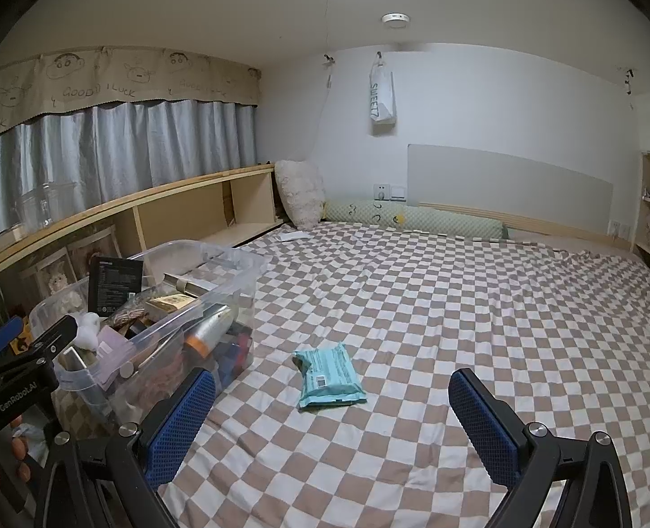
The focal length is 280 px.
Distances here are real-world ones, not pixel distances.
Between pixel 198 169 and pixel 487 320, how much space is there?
130.2 centimetres

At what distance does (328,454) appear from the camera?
30.2 cm

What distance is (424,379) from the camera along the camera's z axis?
1.390 ft

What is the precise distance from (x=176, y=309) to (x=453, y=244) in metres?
1.033

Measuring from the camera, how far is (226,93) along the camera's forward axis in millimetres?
1200

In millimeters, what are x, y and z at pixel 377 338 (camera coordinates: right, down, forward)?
(107, 153, 549)

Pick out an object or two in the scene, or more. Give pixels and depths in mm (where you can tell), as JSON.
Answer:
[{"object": "teal packet", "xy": [330, 377], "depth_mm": 410}, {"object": "clear container", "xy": [162, 325]}, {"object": "bed", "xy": [443, 305], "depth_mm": 640}]

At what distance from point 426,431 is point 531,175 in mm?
1286

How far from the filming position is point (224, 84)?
1.163m

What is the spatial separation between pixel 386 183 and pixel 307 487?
1.337 metres

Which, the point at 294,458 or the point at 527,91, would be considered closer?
the point at 294,458

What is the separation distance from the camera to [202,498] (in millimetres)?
223

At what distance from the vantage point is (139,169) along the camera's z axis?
89.4cm

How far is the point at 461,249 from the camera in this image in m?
0.994

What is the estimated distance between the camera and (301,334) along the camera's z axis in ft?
1.915

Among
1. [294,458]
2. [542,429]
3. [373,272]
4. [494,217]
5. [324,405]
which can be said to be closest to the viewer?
[542,429]

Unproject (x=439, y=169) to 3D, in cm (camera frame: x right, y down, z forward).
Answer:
(55.0, -46.9, 121.3)

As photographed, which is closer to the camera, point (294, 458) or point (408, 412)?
point (294, 458)
